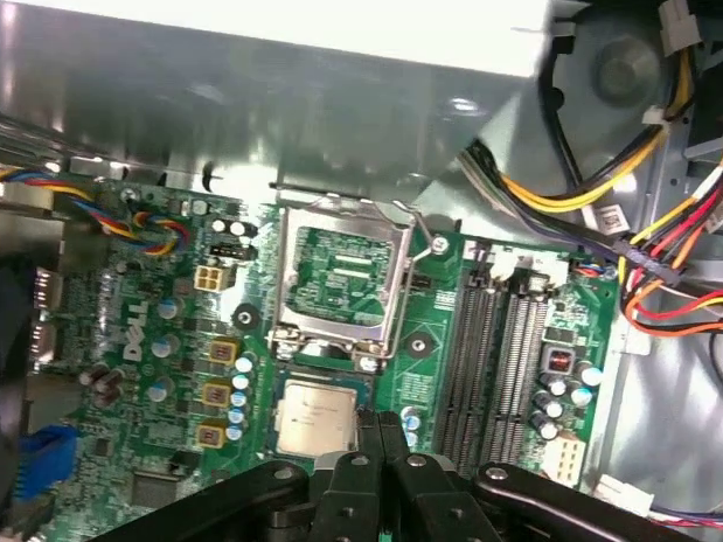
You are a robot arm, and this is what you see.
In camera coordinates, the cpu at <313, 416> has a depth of 19 cm.
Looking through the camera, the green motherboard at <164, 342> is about 20 cm away.
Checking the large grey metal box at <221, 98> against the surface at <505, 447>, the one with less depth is the large grey metal box at <221, 98>.
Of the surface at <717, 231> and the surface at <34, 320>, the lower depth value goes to the surface at <34, 320>.
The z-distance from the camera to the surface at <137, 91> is 9 cm.
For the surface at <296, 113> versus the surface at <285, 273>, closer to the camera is the surface at <296, 113>.
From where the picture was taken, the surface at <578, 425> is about 20 cm away.
